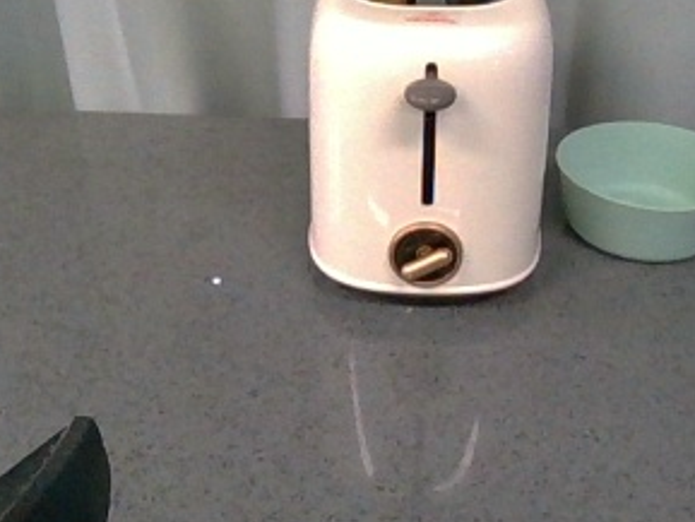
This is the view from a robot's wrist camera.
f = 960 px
nearer the camera, the surface at (674, 159) or the surface at (94, 133):
The surface at (674, 159)
nearer the camera, the surface at (80, 63) or the surface at (631, 501):
The surface at (631, 501)
3D dist the surface at (631, 501) to the surface at (376, 417):
12.7 centimeters
the surface at (376, 417) range from camera:
47.1 centimeters
the surface at (583, 321) z distance from camera:
53.5 centimeters
the surface at (499, 8) observed depth:
48.7 centimeters
distance from the surface at (94, 133) to the surface at (80, 63):
5.9 centimeters
